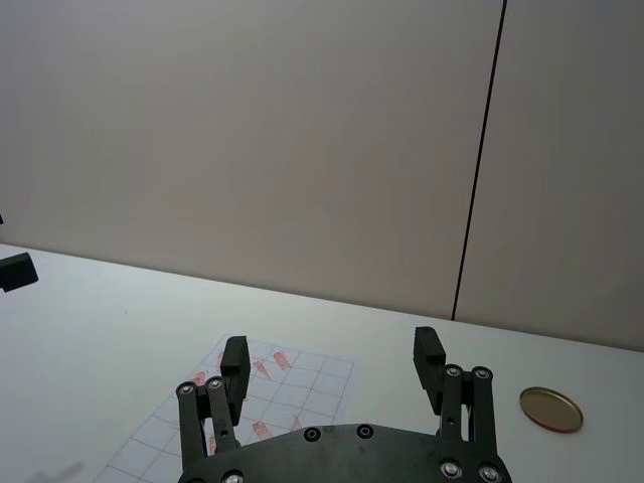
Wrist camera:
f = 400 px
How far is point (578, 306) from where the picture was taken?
The estimated depth of point (578, 306) from the camera is 23.1 inches.
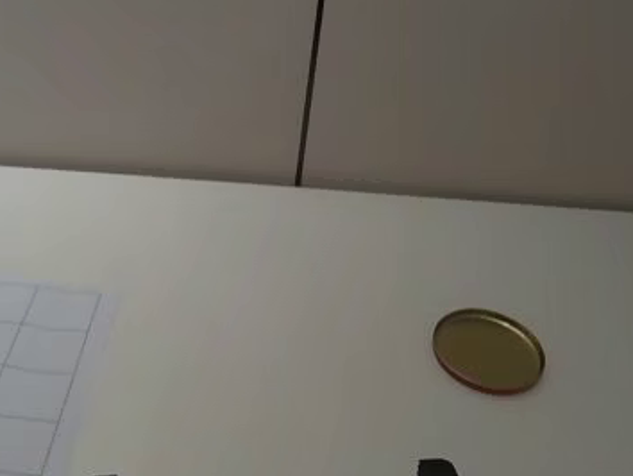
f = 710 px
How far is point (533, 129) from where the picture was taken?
The estimated depth of point (533, 129) from the camera is 21.7 inches.
